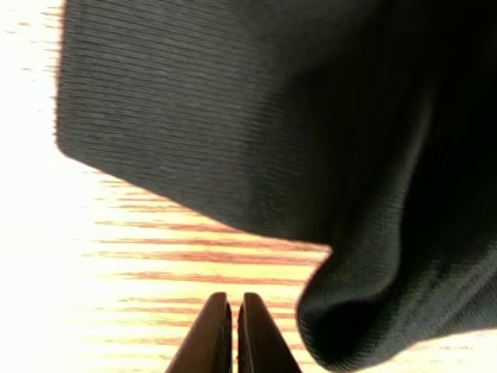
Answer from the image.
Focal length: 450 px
- Which ways, and how much each, should the gripper shift so its fingertips land on the black fabric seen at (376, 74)? Report lengths in m. Tell me briefly.
- It's 0.03 m right, 0.05 m up and 0.02 m forward.
